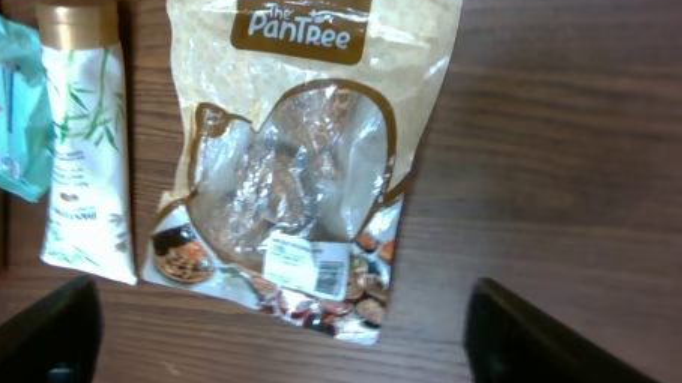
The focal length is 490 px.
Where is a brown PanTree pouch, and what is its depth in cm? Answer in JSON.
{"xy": [313, 14], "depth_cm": 25.2}
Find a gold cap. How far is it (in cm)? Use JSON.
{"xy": [77, 15], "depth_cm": 28.5}
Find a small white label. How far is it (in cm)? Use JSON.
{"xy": [307, 265], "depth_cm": 28.2}
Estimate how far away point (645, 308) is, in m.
0.247
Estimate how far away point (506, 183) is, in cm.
25.8
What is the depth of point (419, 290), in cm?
29.2
